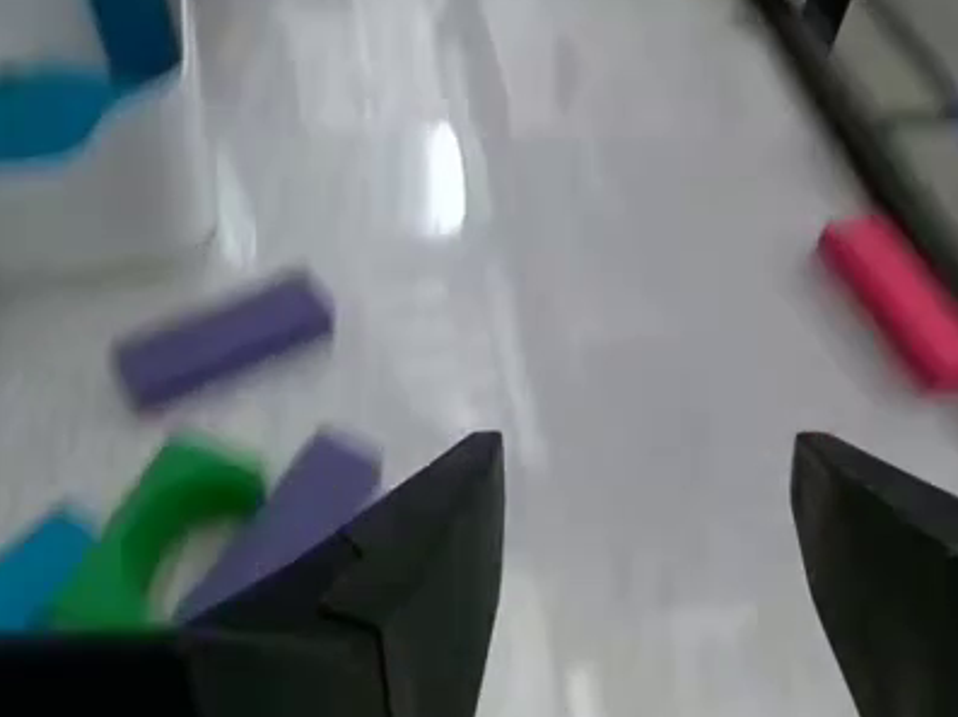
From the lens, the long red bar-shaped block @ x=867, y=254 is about 36 centimetres away.
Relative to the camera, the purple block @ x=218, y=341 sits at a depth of 29 centimetres.
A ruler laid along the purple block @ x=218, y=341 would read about 7 centimetres.
